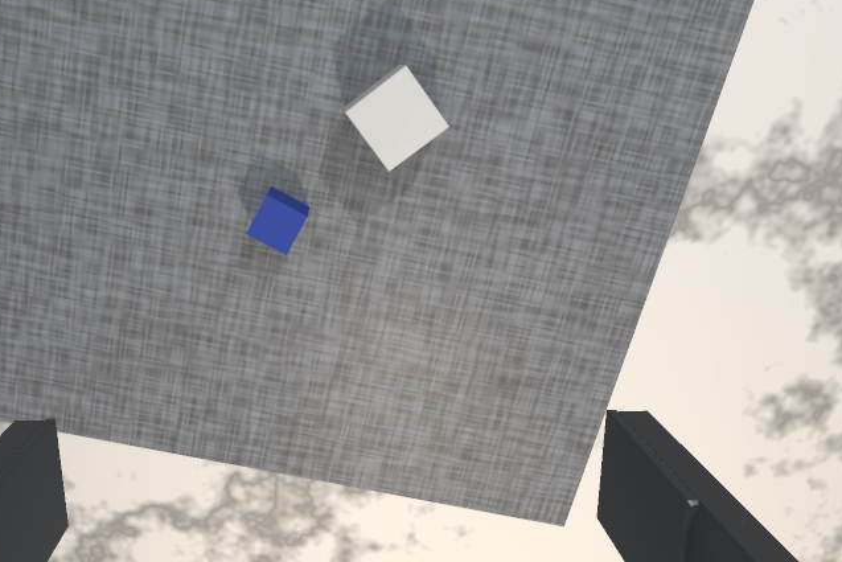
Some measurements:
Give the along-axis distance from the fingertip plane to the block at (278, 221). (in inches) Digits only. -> 10.9
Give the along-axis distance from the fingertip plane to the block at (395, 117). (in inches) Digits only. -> 10.2
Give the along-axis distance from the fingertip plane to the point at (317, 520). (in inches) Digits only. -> 12.3
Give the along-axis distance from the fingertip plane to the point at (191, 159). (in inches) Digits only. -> 12.0
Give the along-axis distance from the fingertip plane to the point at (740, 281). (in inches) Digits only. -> 11.9
